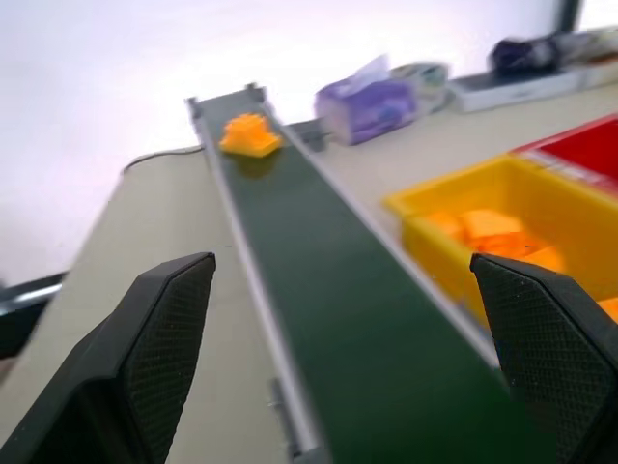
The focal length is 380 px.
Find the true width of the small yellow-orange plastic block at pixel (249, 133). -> 6.4 centimeters
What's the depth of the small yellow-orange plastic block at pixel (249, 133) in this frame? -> 39.5 centimeters
